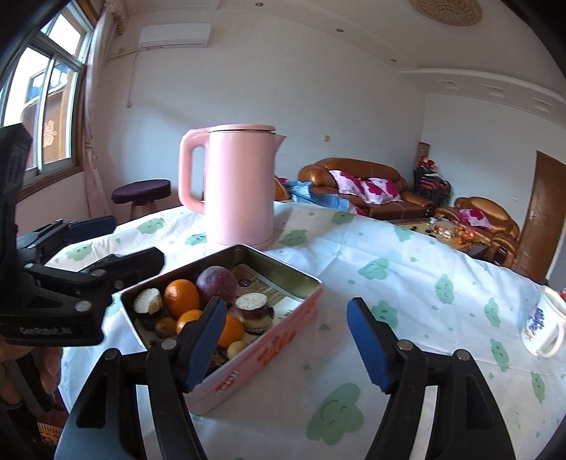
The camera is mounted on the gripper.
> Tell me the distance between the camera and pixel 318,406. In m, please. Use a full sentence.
Pixel 318,406 is at a depth of 0.152 meters.
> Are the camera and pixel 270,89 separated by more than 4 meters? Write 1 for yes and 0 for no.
0
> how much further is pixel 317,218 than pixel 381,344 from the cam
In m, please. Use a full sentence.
The depth of pixel 317,218 exceeds that of pixel 381,344 by 0.388 meters.
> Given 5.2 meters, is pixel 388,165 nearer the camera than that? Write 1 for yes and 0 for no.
1
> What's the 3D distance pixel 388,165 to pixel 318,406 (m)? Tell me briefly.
Straight-line distance, pixel 388,165 to pixel 318,406: 4.035 meters.
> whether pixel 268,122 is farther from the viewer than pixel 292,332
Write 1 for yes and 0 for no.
1
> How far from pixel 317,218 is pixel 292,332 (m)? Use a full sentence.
As the crow flies, pixel 292,332 to pixel 317,218 is 0.294 meters.
